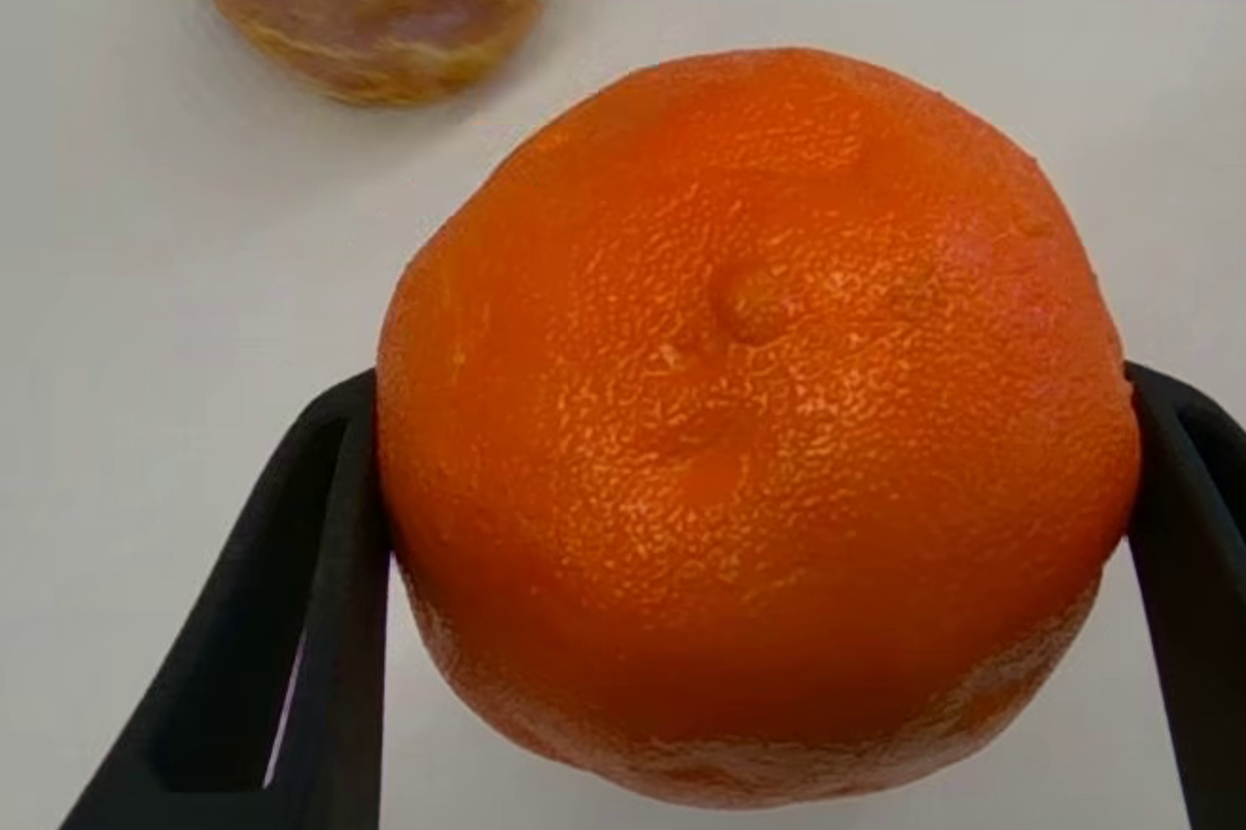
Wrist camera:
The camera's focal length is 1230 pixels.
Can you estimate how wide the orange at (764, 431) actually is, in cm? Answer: 6 centimetres
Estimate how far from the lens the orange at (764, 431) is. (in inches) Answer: 3 inches
